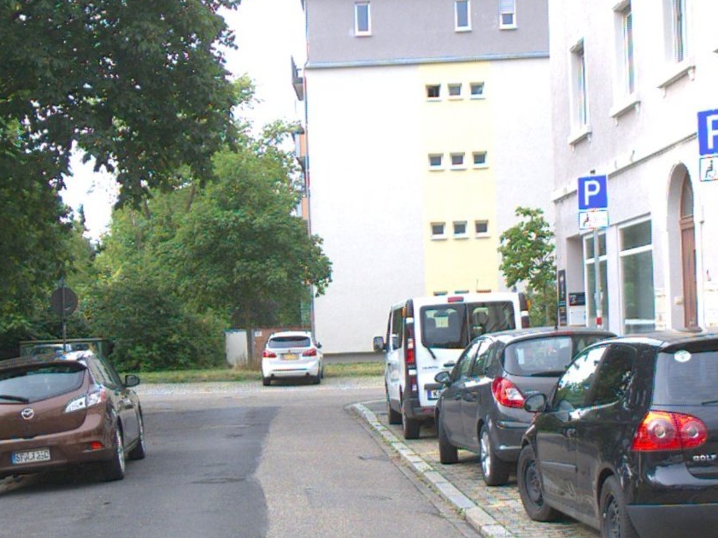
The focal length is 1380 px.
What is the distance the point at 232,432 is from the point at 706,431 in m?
14.5

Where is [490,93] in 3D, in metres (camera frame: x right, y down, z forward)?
(5.48, -6.99, 58.22)

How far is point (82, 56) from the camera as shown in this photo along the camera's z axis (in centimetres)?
2379

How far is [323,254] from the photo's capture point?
5806cm

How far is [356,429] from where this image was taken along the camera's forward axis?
21.9 metres

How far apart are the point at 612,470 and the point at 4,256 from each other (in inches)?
737

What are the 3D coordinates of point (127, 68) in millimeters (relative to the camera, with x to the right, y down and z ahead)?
(-4077, -3362, 24270)

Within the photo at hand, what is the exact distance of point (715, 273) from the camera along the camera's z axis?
749 inches

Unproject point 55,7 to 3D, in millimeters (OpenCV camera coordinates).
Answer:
(-4998, -4115, 22713)

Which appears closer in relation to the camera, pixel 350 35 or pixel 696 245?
pixel 696 245

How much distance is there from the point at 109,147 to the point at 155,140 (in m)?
1.56

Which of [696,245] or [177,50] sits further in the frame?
[177,50]

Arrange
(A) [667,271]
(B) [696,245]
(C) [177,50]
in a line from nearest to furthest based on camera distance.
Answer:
1. (B) [696,245]
2. (A) [667,271]
3. (C) [177,50]

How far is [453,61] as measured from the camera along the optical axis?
58.4 meters

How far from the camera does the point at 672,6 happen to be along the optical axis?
2114 cm

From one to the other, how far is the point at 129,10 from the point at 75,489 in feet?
36.4

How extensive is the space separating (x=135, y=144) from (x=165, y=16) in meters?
2.45

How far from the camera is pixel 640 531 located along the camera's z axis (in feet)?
27.7

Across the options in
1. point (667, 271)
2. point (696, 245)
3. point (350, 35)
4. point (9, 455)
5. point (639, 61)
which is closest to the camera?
point (9, 455)

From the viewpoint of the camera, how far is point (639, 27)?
22.5 m

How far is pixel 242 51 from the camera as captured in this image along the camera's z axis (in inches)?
1108

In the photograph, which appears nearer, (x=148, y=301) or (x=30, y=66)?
(x=30, y=66)

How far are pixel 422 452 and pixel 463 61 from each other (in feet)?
138
